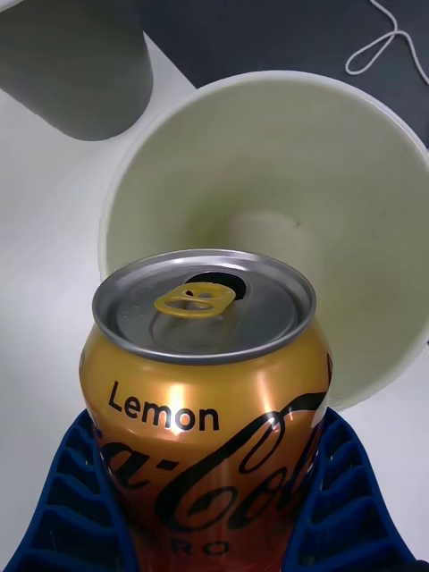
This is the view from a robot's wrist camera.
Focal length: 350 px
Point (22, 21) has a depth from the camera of 0.26 m.
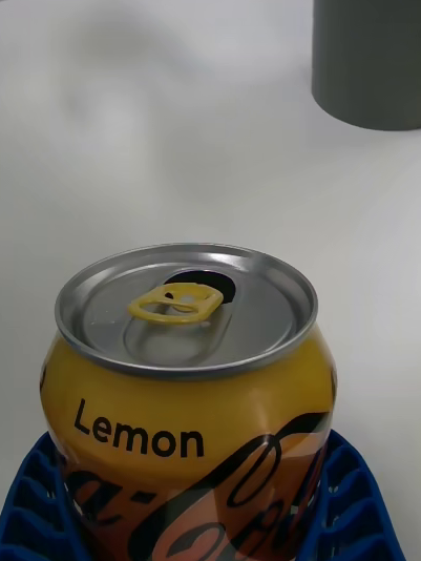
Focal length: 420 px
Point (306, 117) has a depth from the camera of 0.44 m.
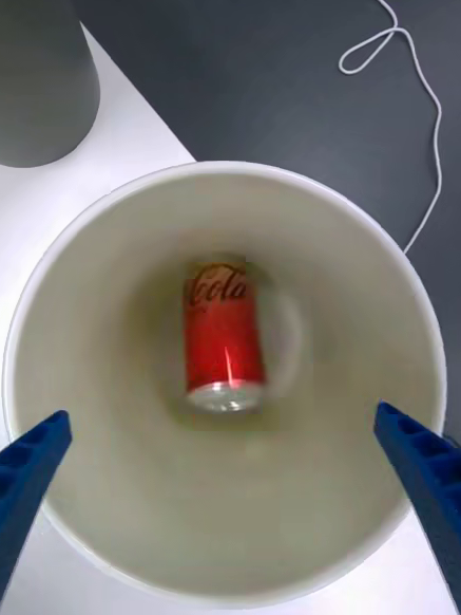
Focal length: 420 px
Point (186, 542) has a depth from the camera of 0.22 m.
